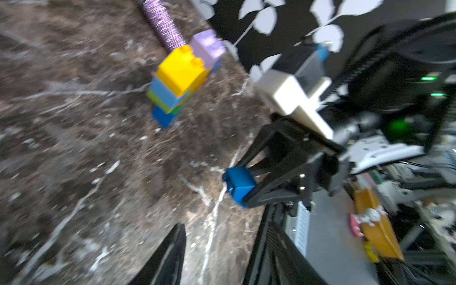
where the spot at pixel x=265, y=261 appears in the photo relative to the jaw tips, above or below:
below
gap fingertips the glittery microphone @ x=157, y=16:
42.9 cm
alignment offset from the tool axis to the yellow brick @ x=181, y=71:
4.3 cm left; 7.1 cm up
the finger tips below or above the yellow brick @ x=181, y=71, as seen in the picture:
below
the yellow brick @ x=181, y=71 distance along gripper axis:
11.0 cm
